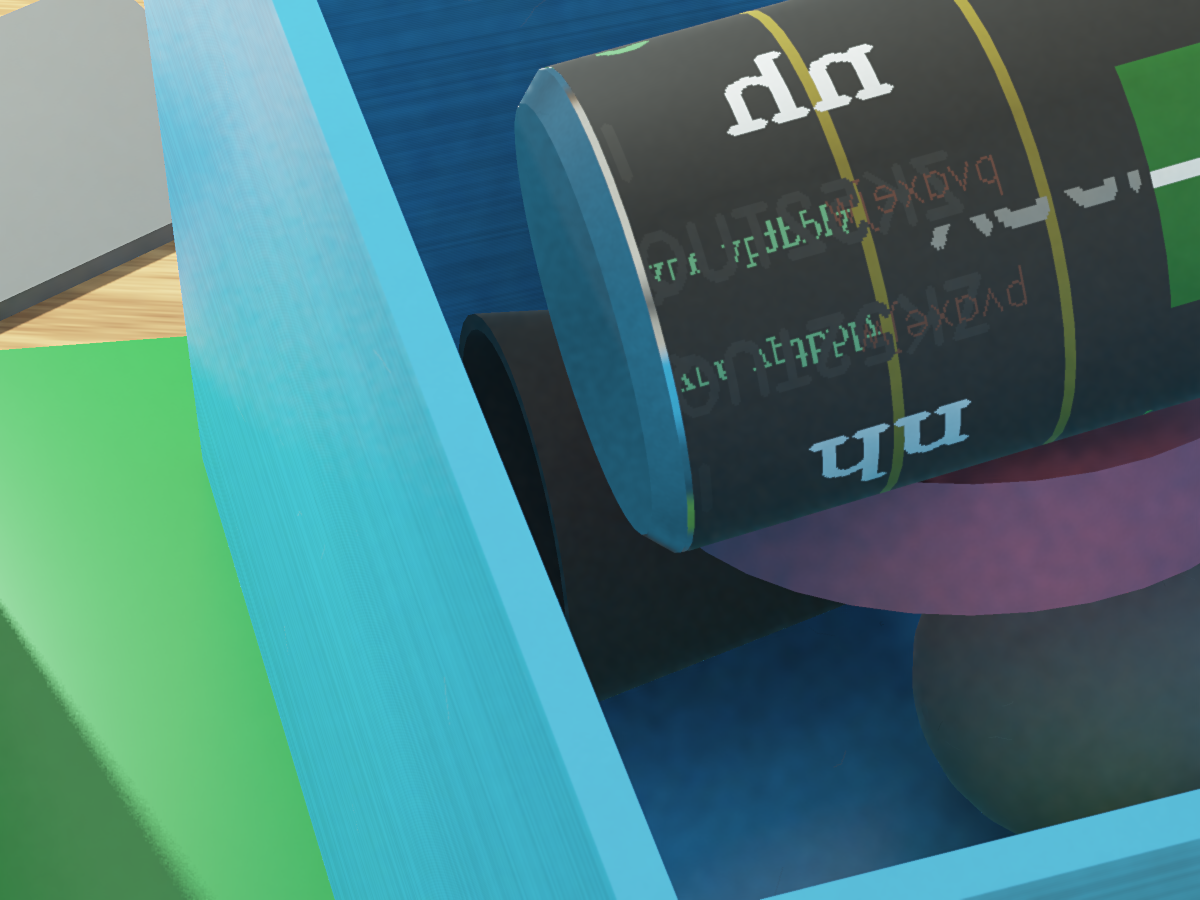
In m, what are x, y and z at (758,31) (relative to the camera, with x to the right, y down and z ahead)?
(0.023, -0.060, 0.418)

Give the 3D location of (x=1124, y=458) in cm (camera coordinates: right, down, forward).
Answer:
(8.1, 0.1, 45.5)

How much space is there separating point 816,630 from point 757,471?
0.607 ft

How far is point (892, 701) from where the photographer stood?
1.899ft

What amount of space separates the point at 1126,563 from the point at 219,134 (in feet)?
0.522

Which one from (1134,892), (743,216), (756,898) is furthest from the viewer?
(756,898)

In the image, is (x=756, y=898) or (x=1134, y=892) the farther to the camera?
(x=756, y=898)

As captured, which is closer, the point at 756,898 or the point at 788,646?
the point at 756,898

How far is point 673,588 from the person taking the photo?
0.534m

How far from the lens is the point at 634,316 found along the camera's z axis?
1.307 ft

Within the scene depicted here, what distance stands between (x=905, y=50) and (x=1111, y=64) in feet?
0.094

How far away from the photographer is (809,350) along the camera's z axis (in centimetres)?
40.2

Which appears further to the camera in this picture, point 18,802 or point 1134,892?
point 18,802

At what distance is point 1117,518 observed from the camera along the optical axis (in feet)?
1.502

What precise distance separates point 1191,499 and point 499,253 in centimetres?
18.9

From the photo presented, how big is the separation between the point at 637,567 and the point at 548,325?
1.96 inches

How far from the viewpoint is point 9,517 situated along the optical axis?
61.7cm

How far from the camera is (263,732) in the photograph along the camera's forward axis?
0.576m

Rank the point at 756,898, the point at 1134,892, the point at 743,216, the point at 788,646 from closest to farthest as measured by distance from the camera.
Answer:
the point at 1134,892, the point at 743,216, the point at 756,898, the point at 788,646

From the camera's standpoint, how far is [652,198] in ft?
1.310

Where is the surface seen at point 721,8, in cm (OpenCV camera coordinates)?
(2.4, -8.7, 58.0)

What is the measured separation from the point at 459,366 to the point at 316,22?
6.7 cm

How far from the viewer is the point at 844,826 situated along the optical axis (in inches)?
21.92
